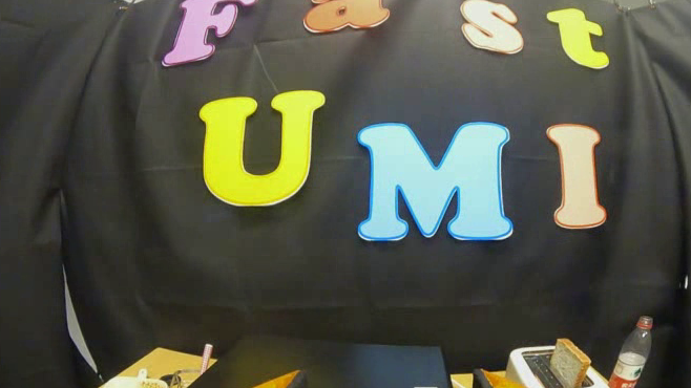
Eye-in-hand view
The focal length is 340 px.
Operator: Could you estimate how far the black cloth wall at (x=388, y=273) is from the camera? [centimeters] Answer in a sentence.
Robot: I'd estimate 71.7 centimeters.
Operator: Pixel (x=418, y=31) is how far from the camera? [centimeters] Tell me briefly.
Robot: Around 77.5 centimeters.
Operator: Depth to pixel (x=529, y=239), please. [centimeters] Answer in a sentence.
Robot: The depth is 69.2 centimeters.
